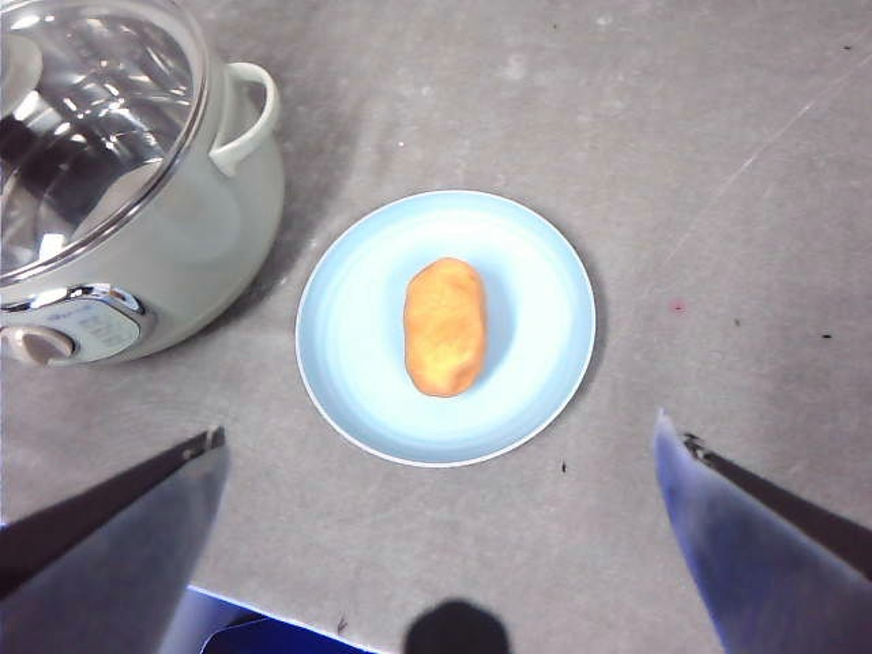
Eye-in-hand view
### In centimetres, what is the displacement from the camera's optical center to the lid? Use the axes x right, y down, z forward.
(-25.1, -18.3, 45.1)

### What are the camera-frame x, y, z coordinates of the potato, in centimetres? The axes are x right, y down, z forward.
(-0.2, -0.5, 36.9)

